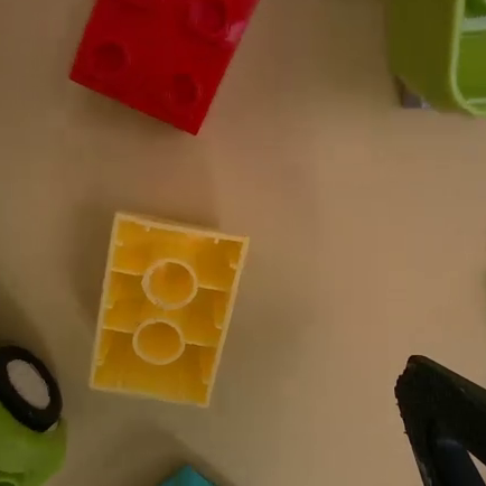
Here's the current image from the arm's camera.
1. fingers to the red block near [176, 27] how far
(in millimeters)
Approximately 77 mm
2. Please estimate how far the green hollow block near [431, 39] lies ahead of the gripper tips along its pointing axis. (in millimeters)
Approximately 26 mm
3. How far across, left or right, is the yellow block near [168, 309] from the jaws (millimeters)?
Left by 4 mm
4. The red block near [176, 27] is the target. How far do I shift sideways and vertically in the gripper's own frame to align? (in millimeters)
Left by 2 mm, then up by 69 mm
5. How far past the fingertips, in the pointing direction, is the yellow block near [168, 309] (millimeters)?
Approximately 20 mm
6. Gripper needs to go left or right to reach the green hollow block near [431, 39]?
Right
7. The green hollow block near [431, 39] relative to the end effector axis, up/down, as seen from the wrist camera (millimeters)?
Up by 67 mm
